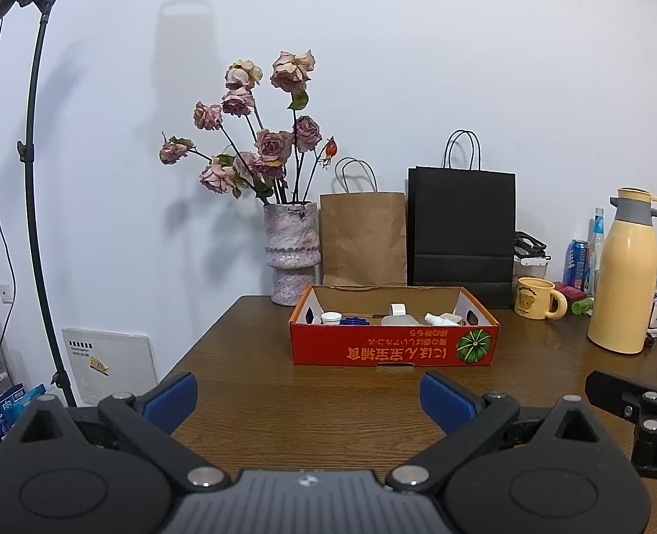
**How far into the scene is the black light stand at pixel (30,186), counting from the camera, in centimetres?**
Around 57.9cm.

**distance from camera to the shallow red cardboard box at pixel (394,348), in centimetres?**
Around 51.9cm.

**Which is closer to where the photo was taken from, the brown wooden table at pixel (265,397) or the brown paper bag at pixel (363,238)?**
The brown wooden table.

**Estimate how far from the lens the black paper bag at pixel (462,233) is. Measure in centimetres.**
Around 77.2cm.

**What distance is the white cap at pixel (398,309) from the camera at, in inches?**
Around 26.6in.

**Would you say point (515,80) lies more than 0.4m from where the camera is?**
Yes.

